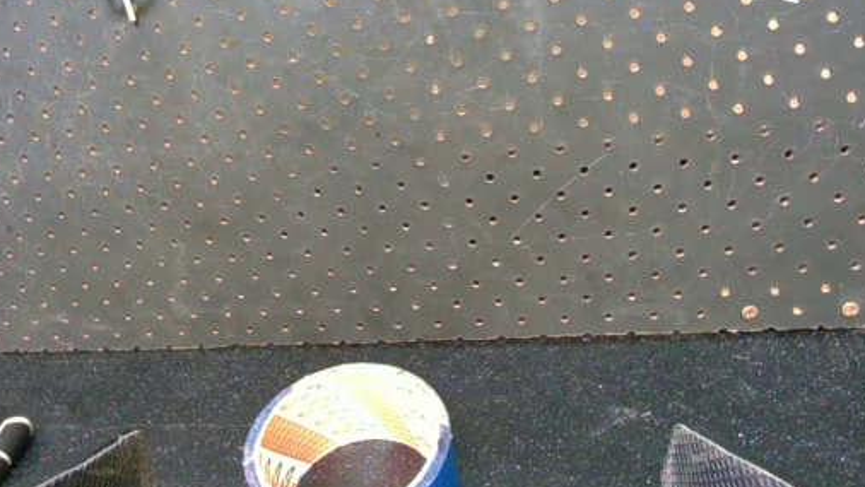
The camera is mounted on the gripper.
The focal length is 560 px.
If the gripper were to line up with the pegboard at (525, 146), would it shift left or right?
Right.
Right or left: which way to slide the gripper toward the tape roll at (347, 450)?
Left.
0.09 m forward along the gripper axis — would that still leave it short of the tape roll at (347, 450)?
Yep.
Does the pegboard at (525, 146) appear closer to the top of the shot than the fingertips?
Yep.
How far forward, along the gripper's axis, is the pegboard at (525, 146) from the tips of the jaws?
About 22.3 cm.
